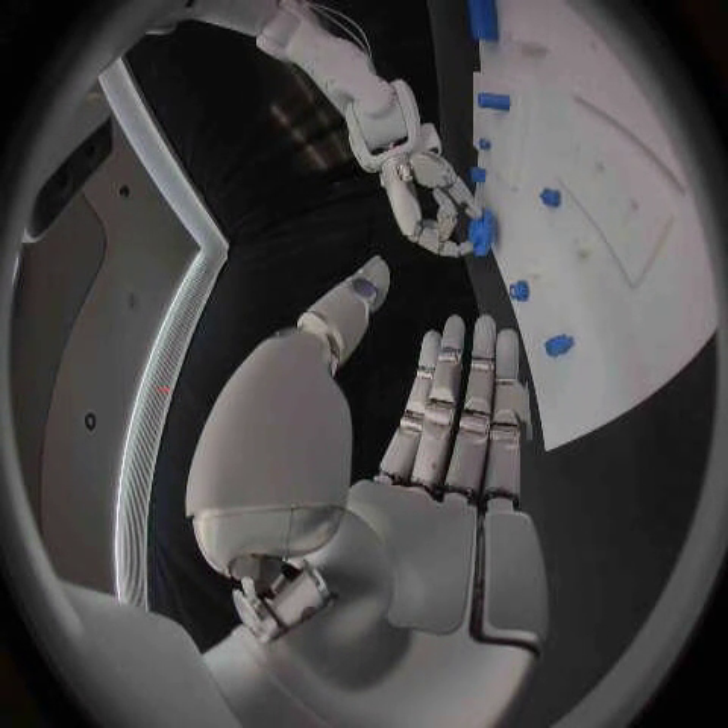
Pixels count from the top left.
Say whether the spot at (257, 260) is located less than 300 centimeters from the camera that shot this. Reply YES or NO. YES
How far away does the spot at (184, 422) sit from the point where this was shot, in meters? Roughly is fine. 0.94
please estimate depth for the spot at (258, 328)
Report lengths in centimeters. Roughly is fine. 102
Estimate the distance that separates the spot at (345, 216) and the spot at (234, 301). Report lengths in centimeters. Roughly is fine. 86
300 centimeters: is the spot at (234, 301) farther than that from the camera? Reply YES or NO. NO
